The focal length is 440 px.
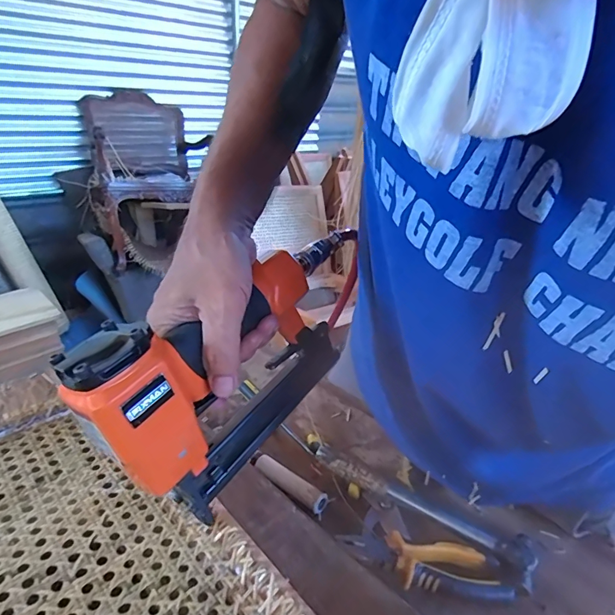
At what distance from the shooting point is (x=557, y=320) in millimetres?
209

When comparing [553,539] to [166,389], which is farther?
[553,539]

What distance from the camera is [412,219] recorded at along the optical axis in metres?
0.229

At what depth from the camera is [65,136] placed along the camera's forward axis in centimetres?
229.6

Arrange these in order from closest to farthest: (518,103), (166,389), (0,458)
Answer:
1. (518,103)
2. (166,389)
3. (0,458)

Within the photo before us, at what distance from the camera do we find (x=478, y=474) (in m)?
0.363

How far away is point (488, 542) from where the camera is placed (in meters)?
0.432

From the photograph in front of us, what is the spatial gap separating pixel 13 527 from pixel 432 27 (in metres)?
0.409

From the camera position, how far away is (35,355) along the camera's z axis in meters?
1.796

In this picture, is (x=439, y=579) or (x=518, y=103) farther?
(x=439, y=579)

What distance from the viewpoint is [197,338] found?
1.007 feet

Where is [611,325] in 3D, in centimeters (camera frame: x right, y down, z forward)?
(13.5, 0.8, 19.4)

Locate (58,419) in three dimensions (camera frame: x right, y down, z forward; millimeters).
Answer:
(-252, 113, 442)

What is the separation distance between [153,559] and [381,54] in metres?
0.351

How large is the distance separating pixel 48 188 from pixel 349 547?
2.517 metres

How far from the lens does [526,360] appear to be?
245 mm

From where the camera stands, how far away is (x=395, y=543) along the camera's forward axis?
41.6 centimetres

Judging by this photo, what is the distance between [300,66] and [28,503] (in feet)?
1.268

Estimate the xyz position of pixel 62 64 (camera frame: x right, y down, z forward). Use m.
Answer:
(-1.268, -1.259, 2.260)

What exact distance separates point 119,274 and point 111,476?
1.842 meters

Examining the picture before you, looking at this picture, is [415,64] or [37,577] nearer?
[415,64]

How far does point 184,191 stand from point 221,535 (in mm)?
2057

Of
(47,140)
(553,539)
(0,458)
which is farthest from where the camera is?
(47,140)
